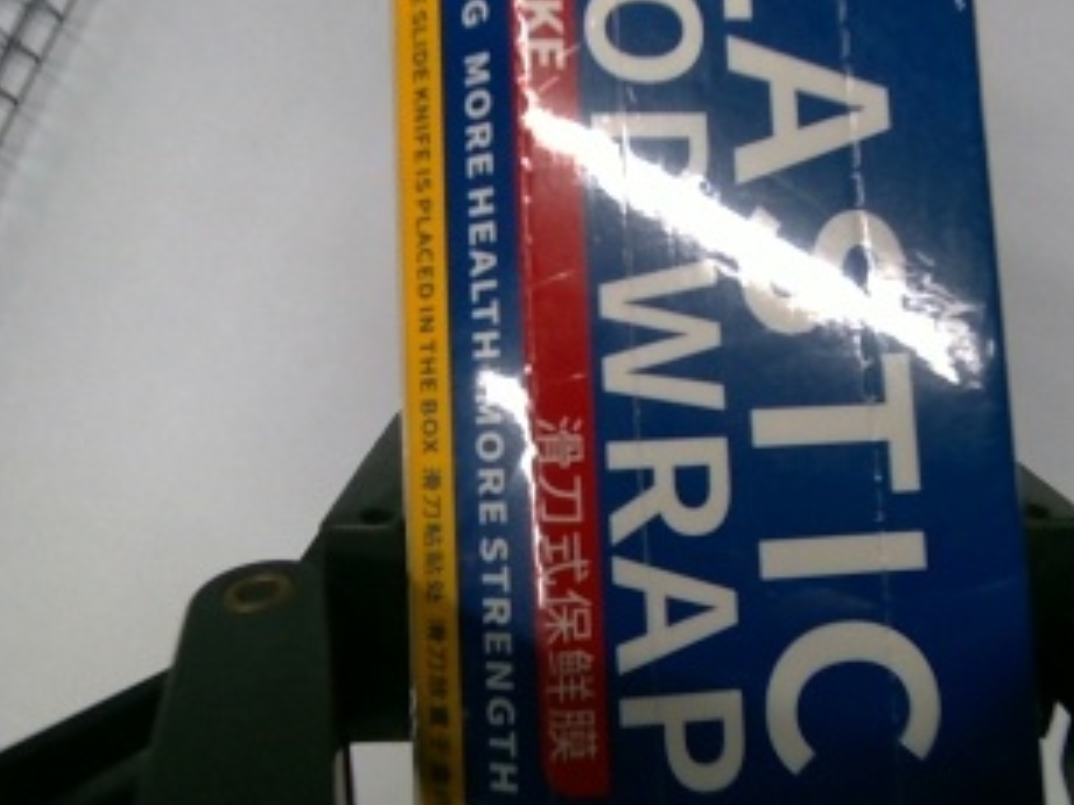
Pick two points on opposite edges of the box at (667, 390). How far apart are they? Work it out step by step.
True span ≈ 5.1 cm
Endpoints: (408, 397), (1006, 383)
Span in pixels = √((1006 − 408)² + (397 − 383)²) = 598 px
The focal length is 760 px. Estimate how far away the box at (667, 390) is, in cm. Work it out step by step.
Distance from the camera = focal length × true span ÷ span in pixels = 760 × 5.1 ÷ 598 = 6.5 cm
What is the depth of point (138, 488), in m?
0.194
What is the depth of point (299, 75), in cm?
20.2
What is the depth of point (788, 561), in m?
0.063
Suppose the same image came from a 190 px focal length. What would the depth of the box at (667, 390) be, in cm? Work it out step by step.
Distance from the camera = focal length × true span ÷ span in pixels = 190 × 5.1 ÷ 598 = 1.6 cm
